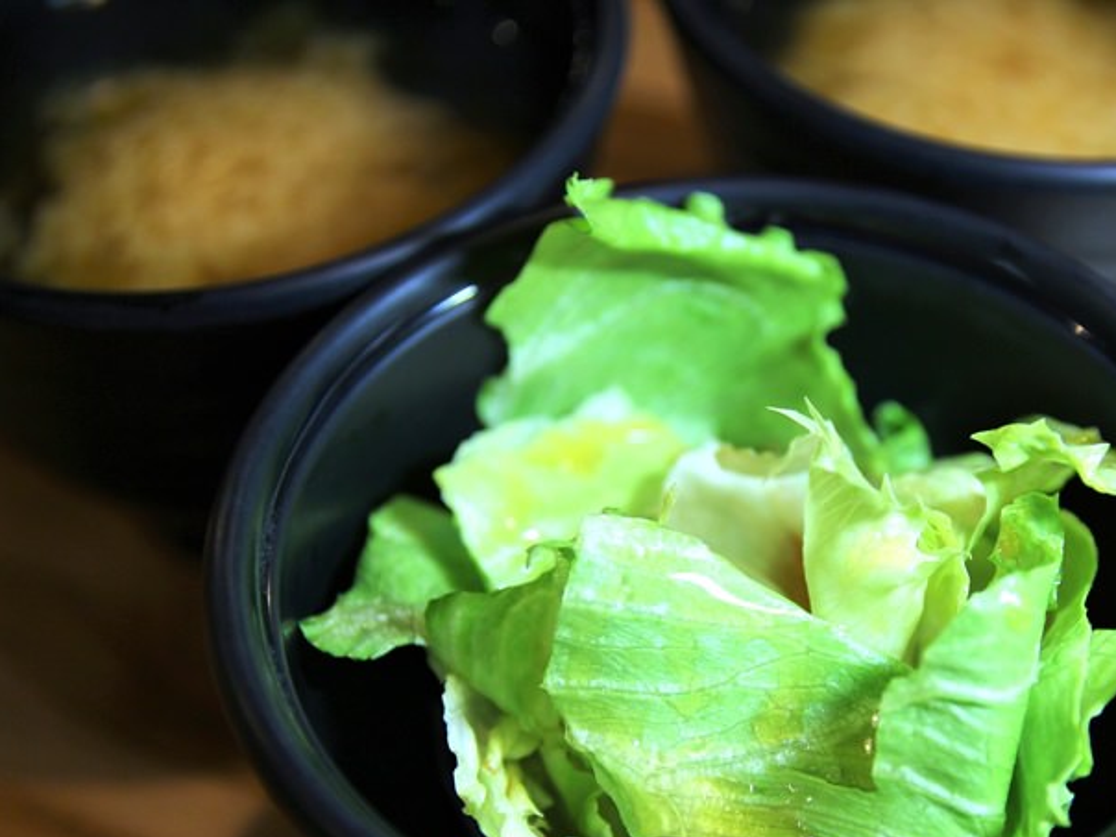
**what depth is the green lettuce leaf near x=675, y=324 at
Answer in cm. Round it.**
32 centimeters.

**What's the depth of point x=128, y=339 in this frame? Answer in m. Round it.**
0.31 meters.

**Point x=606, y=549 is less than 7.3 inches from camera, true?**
Nope.

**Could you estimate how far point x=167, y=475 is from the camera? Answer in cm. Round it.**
34 centimeters.

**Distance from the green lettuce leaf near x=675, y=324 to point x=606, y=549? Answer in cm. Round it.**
5 centimeters.

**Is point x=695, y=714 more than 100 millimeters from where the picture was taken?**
Yep.

